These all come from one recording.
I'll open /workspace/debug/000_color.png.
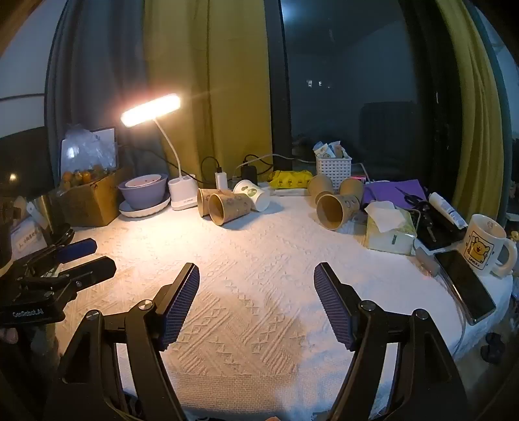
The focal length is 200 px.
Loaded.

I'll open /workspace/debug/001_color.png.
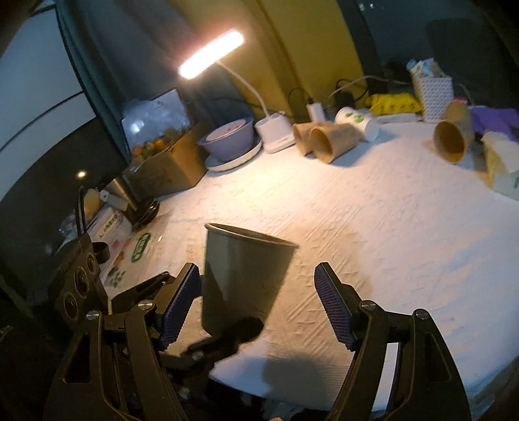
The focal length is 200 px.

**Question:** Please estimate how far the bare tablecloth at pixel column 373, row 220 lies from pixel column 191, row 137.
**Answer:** About 505mm.

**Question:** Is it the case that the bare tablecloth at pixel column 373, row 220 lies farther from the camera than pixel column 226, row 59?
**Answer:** No.

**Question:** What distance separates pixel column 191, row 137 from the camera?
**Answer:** About 523mm.

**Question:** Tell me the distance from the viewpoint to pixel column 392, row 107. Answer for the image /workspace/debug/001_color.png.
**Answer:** About 351mm.

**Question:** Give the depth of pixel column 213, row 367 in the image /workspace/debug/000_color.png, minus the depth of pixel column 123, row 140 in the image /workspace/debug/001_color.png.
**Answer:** -395mm.

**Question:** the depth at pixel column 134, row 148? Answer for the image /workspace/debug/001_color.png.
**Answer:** About 489mm.

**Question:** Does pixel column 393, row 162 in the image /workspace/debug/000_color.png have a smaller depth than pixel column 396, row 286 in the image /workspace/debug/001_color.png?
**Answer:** No.

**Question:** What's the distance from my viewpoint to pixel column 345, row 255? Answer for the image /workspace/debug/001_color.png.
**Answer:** About 209mm.

